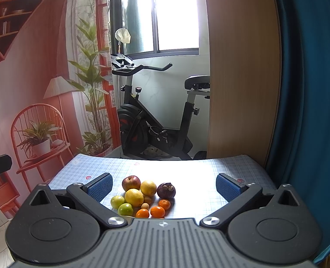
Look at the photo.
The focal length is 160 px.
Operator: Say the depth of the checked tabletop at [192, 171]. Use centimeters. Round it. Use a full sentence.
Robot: Relative to the camera, the checked tabletop at [192, 171] sits at a depth of 64 centimeters.
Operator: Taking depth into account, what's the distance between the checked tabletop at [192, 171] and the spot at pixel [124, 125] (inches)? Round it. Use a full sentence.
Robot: As the crow flies, the checked tabletop at [192, 171] to the spot at pixel [124, 125] is 40 inches.
